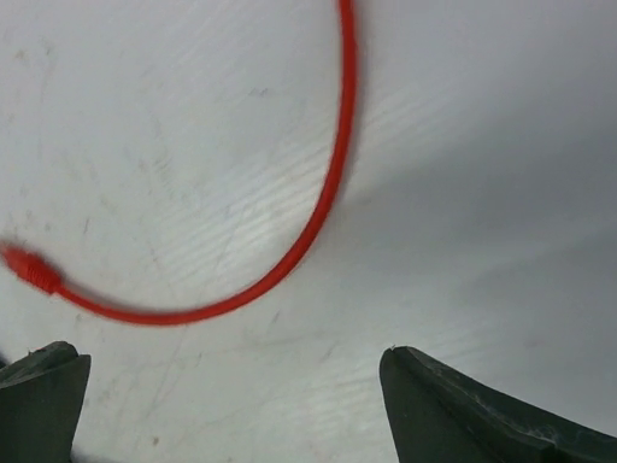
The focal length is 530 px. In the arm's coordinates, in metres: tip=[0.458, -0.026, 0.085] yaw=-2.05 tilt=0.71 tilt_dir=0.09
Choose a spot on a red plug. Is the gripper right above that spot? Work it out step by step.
Red plug: at (30, 268)
Spot straight below the gripper: (308, 288)
Gap right in the image: about -0.147 m
Gap up in the image: about -0.006 m (as if seen from straight overhead; perspective puts the point's pixel above the landing spot)
Image right, in the arm's axes = (cos(yaw), sin(yaw)) = (cos(-2.05), sin(-2.05)) = (-0.461, -0.887)
Image up, in the arm's axes = (-sin(yaw), cos(yaw)) = (0.887, -0.461)
Move = gap right * image right + gap up * image up = -0.147 * (-0.461, -0.887) + (-0.006) * (0.887, -0.461) = (0.062, 0.133) m
Target = tip + move = (0.458, -0.026) + (0.062, 0.133) = (0.520, 0.107) m
Length of the move = sqrt(0.062^2 + 0.133^2) = 0.147 m
Lined up (within 0.02 m)? 0.147 >= 0.02, so no
